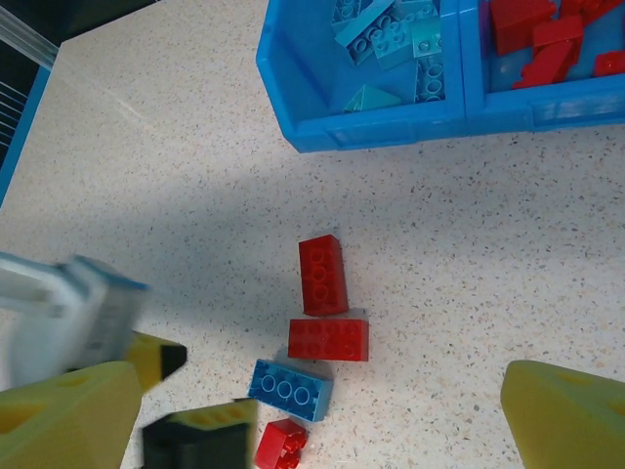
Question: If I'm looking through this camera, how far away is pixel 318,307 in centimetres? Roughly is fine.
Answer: The depth of pixel 318,307 is 31cm.

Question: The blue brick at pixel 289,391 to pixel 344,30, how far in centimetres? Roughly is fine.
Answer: As the crow flies, the blue brick at pixel 289,391 to pixel 344,30 is 34cm.

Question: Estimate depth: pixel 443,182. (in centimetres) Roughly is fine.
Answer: The camera sees pixel 443,182 at a depth of 32cm.

